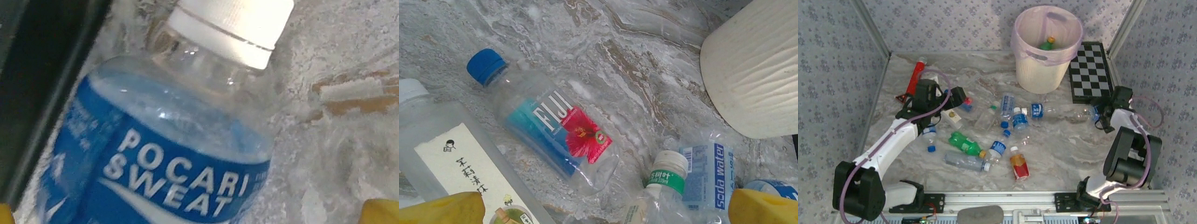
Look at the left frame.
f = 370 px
Check the wrist cam and decide if the hand goes up or down to aim at the Pocari Sweat bottle @ 165,175. Answer: up
